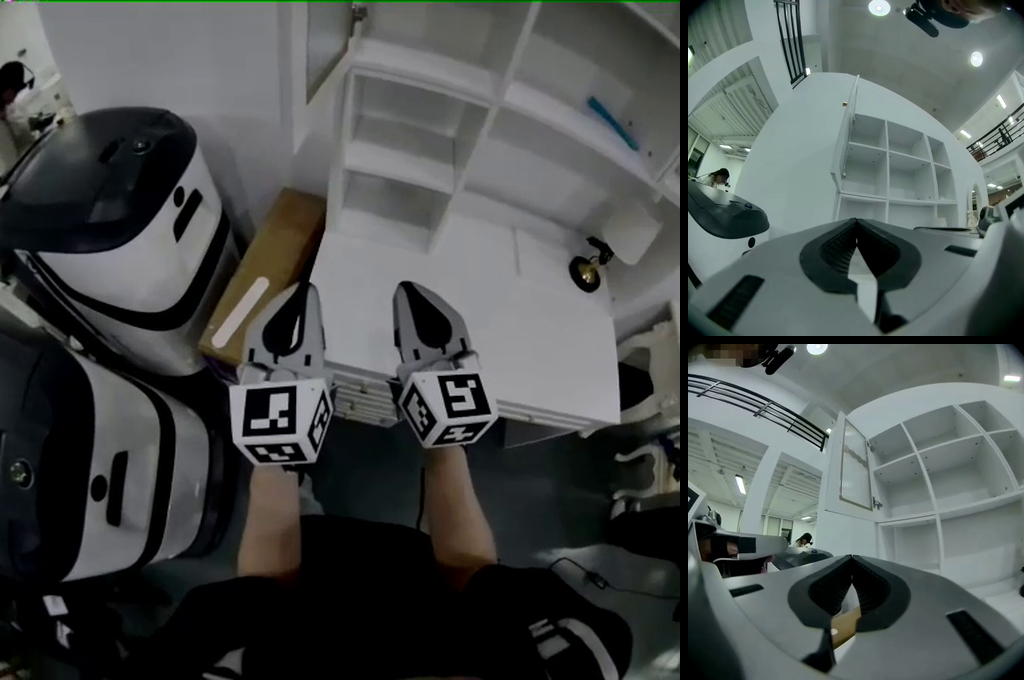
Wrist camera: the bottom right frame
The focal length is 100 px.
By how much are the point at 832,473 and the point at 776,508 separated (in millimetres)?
5206

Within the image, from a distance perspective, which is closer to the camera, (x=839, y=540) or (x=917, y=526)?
(x=917, y=526)

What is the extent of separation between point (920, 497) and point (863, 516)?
44.6 cm

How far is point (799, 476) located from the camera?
207.5 centimetres

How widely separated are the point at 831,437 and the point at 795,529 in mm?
6439

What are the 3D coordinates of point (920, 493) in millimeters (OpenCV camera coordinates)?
(427, -118, 594)

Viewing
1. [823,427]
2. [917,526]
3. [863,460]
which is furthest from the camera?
[823,427]

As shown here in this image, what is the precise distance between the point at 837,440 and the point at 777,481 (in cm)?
266.7

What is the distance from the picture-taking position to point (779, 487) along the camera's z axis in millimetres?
2259

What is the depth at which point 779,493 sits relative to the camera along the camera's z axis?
8.804ft

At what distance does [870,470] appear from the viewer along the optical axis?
1.828ft

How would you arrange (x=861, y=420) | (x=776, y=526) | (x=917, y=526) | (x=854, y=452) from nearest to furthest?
(x=854, y=452) → (x=917, y=526) → (x=861, y=420) → (x=776, y=526)

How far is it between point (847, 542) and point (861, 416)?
2.019 metres

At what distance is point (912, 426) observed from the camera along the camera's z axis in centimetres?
51.5

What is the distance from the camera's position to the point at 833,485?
0.317 metres

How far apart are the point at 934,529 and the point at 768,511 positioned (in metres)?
6.628

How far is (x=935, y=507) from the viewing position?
0.338 metres

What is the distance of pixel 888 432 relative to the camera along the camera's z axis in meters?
0.590

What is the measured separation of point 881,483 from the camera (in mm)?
648

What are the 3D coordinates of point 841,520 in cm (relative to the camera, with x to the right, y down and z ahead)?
(-15.7, 9.9, 109.7)

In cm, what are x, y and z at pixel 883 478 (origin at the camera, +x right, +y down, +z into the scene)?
(18.4, -22.7, 65.2)

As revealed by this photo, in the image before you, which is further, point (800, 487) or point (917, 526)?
point (800, 487)
